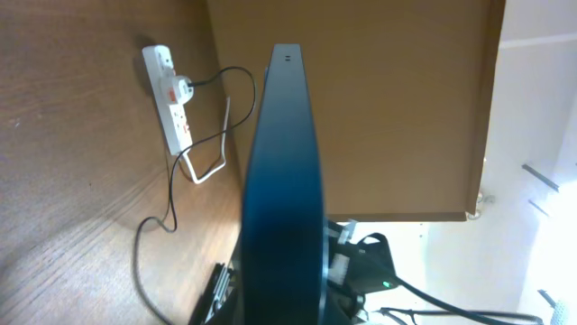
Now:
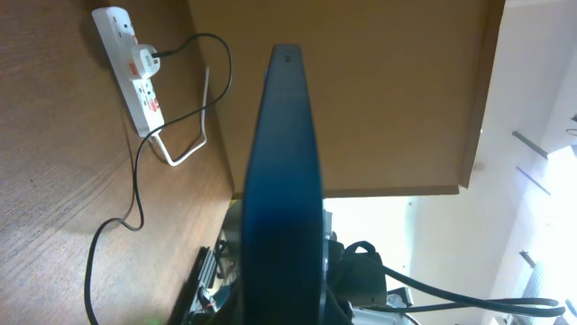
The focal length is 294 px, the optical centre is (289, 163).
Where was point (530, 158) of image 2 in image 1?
[542, 191]
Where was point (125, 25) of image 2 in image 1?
[167, 60]
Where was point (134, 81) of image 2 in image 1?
[171, 106]
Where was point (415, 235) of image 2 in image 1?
[426, 268]
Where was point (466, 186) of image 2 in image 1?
[473, 213]
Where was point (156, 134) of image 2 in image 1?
[185, 154]
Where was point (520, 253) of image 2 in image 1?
[539, 291]
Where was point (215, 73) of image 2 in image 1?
[235, 102]
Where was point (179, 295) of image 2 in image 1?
[196, 306]
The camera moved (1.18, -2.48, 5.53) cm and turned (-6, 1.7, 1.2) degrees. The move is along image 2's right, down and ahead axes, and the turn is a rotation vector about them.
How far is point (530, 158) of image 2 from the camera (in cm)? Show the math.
Match in image 1: (542, 191)
Lens distortion: small
Corrected for the turn = (542, 191) rotated by (6, -1.7, -1.2) degrees = (527, 155)
Parallax in x = 527 - 530 = -3 px, too small to triangulate
Depth ≈ 261.0 cm
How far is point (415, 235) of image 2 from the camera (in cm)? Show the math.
Match in image 1: (426, 268)
Lens distortion: small
Corrected for the turn = (426, 268) rotated by (6, -1.7, -1.2) degrees = (413, 231)
Parallax in y = 231 - 235 = -4 px, too small to triangulate
Depth ≈ 317.5 cm
